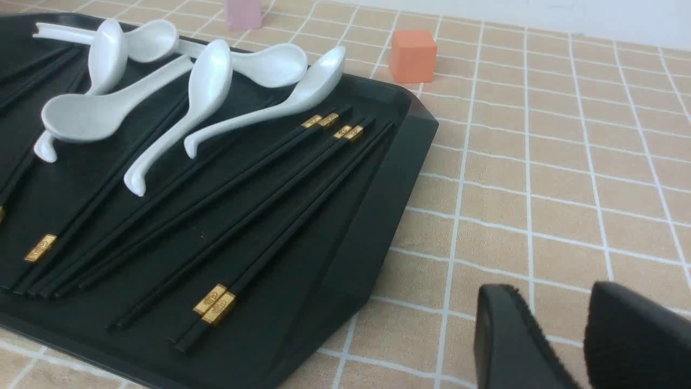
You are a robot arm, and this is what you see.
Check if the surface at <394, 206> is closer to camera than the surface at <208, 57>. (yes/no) yes
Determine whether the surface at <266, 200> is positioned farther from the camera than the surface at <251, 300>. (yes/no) yes
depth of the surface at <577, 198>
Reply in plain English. 13.9in.
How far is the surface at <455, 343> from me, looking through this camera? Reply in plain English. About 10.3in from the camera.
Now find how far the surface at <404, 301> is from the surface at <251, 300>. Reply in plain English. Around 3.4in.
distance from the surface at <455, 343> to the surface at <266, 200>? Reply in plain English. Around 6.0in.
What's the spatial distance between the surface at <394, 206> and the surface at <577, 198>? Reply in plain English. I'd say 5.6in.
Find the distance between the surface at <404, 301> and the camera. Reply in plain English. Looks like 11.1in.
